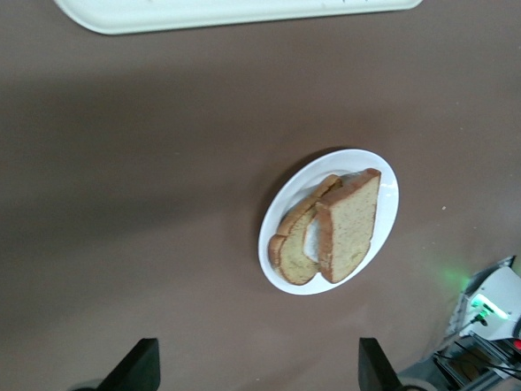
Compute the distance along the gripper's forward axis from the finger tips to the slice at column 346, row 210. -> around 24.9 centimeters
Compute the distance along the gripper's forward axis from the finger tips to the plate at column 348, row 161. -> around 28.0 centimeters
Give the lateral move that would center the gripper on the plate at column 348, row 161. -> right 9.4 centimeters
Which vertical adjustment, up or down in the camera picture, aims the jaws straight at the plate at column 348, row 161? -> up
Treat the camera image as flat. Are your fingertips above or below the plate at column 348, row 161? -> below
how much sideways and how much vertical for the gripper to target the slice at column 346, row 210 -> right 8.7 centimeters / up 4.8 centimeters
